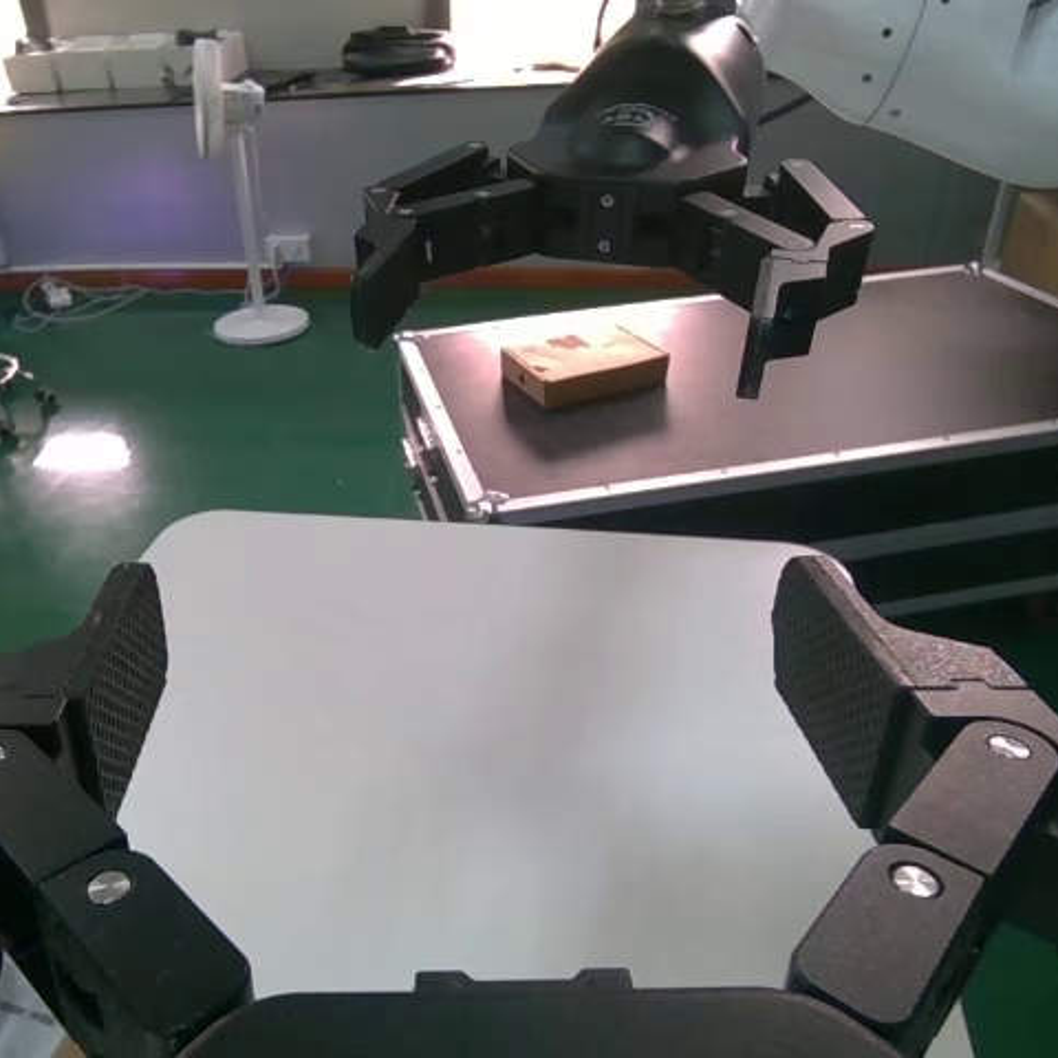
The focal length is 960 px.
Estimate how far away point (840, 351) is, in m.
1.67
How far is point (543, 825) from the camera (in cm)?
56.3
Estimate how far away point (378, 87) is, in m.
3.19
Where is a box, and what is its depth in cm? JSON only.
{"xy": [569, 369], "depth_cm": 152.9}
